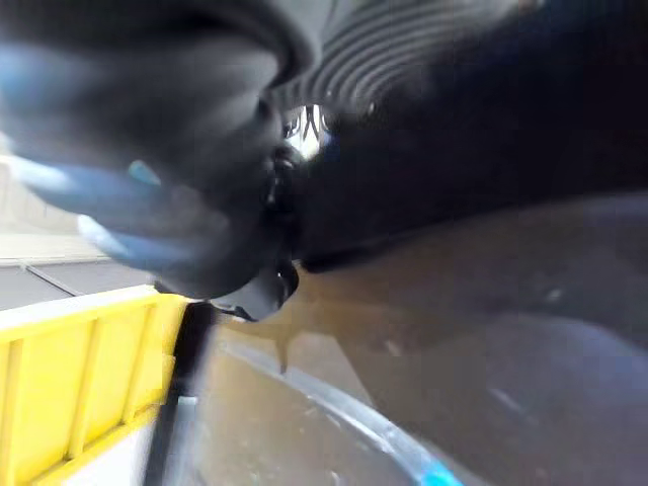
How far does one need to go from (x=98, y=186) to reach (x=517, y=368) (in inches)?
4.67

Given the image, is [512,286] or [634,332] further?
[512,286]

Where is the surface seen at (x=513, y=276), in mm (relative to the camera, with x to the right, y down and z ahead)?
(64, 7, 98)

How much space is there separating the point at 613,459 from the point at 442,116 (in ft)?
0.31

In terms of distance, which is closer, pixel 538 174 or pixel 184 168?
pixel 184 168

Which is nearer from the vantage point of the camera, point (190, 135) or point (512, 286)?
point (190, 135)

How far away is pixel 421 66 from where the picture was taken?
0.257 ft

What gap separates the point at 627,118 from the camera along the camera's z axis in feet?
0.32

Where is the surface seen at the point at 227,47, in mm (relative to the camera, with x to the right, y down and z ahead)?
(-13, -32, 46)

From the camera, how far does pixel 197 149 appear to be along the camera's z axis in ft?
0.20

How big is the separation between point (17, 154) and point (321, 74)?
0.07m

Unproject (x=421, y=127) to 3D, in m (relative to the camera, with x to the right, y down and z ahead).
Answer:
(0.031, -0.038, 0.091)

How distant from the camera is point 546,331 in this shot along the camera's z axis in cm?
8.8

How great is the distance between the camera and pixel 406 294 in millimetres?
121

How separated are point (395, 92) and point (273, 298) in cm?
7.3

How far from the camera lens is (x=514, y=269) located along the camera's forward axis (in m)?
0.10

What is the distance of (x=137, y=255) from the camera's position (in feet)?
0.27

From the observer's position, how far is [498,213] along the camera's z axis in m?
0.09

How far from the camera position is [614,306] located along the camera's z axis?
3.02 inches
